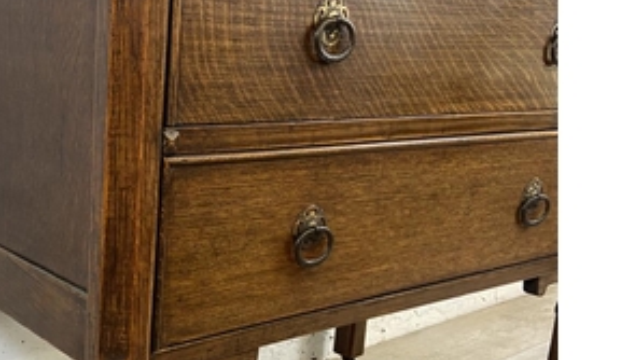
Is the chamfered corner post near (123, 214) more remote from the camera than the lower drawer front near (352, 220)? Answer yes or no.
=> no
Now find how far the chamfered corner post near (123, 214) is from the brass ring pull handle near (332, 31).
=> roughly 0.28 m
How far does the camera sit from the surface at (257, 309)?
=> 1.29 m or so.
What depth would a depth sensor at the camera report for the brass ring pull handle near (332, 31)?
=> That's 1.25 m.
